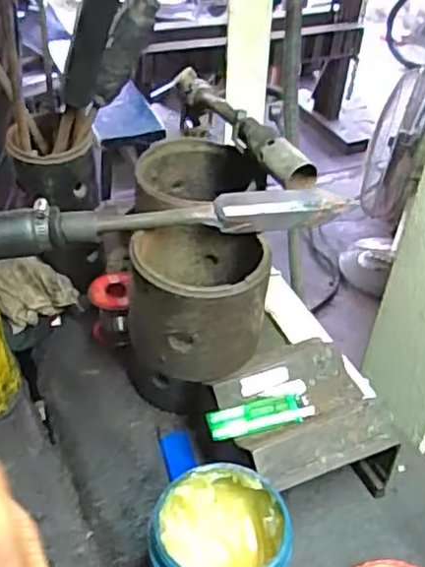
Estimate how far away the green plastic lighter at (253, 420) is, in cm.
51.0
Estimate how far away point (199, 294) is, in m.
0.408
